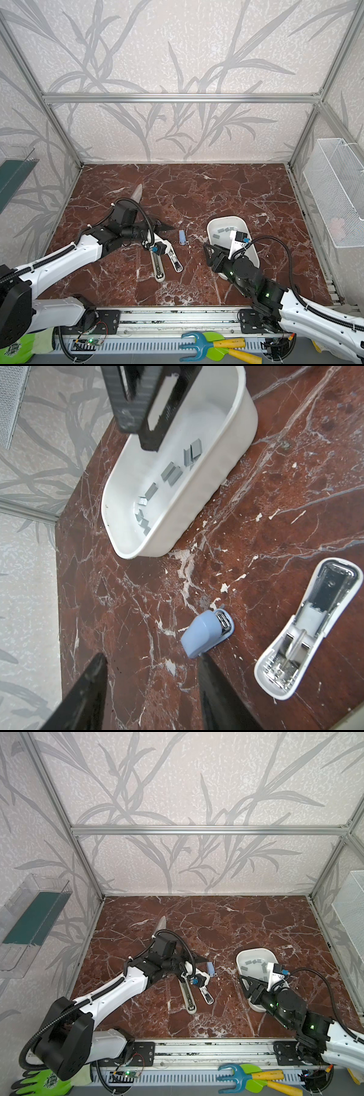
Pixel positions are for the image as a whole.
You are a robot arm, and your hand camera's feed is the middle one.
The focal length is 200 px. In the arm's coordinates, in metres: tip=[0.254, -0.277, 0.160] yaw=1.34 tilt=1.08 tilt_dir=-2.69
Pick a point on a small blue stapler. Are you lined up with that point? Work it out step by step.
Small blue stapler: pixel (205, 634)
Going straight down, the gripper lands at: (275, 637)
Offset right in the picture ≈ -0.049 m
Offset up in the picture ≈ 0.003 m
Picture right, in the arm's axes = (cos(yaw), sin(yaw)) = (cos(1.34), sin(1.34)) = (0.229, 0.973)
Picture up, in the arm's axes = (-sin(yaw), cos(yaw)) = (-0.973, 0.229)
Move = offset right × picture right + offset up × picture up = -0.049 × (0.229, 0.973) + 0.003 × (-0.973, 0.229) = (-0.014, -0.047) m
Goal = tip + move = (0.254, -0.277) + (-0.014, -0.047) = (0.240, -0.324) m
Length of the move = √((-0.014)² + (-0.047)²) = 0.049 m
Lined up (within 0.02 m)? 0.049 ≥ 0.02, so no
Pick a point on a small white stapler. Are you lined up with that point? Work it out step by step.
Small white stapler: pixel (309, 628)
Going straight down, the gripper lands at: (275, 637)
Offset right in the picture ≈ 0.031 m
Offset up in the picture ≈ 0.010 m
Picture right, in the arm's axes = (cos(yaw), sin(yaw)) = (cos(1.34), sin(1.34)) = (0.229, 0.973)
Picture up, in the arm's axes = (-sin(yaw), cos(yaw)) = (-0.973, 0.229)
Move = offset right × picture right + offset up × picture up = 0.031 × (0.229, 0.973) + 0.010 × (-0.973, 0.229) = (-0.003, 0.032) m
Goal = tip + move = (0.254, -0.277) + (-0.003, 0.032) = (0.251, -0.245) m
Length of the move = √((-0.003)² + 0.032²) = 0.032 m
Lined up (within 0.02 m)? 0.032 ≥ 0.02, so no
